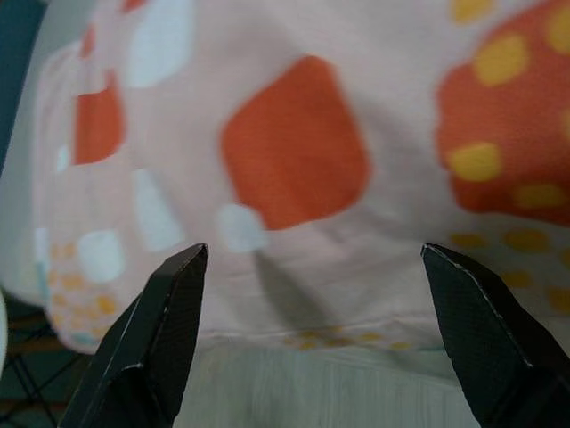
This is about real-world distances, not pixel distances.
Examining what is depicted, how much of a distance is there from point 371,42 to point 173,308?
0.08 m

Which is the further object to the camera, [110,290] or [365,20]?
[110,290]

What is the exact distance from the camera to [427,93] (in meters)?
0.09

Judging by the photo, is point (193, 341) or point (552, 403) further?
point (193, 341)

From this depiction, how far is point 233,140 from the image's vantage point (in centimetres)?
12.3

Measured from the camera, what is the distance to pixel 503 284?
0.266 feet

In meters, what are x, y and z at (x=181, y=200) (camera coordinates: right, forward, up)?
(-0.041, 0.145, 0.003)

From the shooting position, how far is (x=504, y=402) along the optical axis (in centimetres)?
7.4

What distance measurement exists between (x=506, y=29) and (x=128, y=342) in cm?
10.0

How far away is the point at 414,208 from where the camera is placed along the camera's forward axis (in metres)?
0.10

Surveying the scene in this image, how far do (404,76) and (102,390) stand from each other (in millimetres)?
92

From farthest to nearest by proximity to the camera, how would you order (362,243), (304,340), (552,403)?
(304,340) → (362,243) → (552,403)

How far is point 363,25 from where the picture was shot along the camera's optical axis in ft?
0.30

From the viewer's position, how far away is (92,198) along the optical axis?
0.18 meters

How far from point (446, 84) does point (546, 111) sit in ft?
0.07

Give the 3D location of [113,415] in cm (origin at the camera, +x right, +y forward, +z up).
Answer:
(-3.0, 6.4, -3.7)

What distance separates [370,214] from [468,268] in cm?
3.3

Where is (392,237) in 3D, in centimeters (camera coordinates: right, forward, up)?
(3.3, 11.1, -0.9)

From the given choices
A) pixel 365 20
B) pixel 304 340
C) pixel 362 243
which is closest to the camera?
pixel 365 20

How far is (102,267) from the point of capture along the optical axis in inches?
7.21

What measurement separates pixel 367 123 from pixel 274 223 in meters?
0.05

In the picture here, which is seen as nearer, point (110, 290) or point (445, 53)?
point (445, 53)

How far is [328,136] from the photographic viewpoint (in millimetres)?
107
